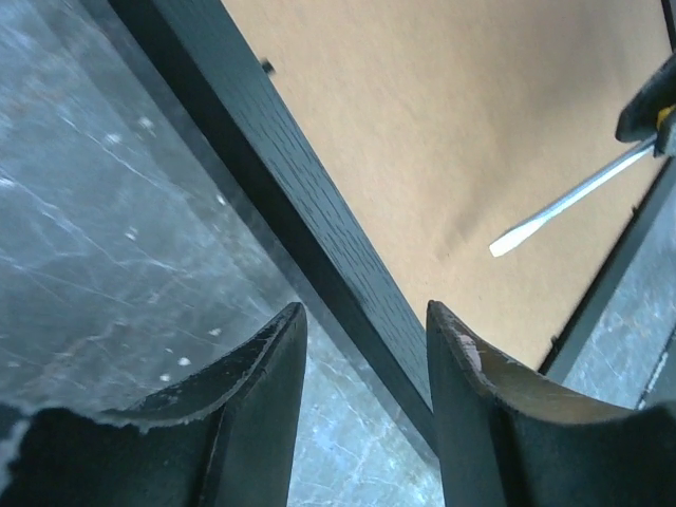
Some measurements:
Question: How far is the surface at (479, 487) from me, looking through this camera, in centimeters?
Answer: Depth: 7.0 centimeters.

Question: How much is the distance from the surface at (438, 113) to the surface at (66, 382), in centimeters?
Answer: It comes to 16.2 centimeters.

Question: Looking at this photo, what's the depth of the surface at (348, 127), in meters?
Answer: About 0.164 meters.

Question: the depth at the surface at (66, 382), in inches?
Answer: 5.4 inches from the camera.

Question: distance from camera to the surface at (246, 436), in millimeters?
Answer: It's 72 millimeters away.

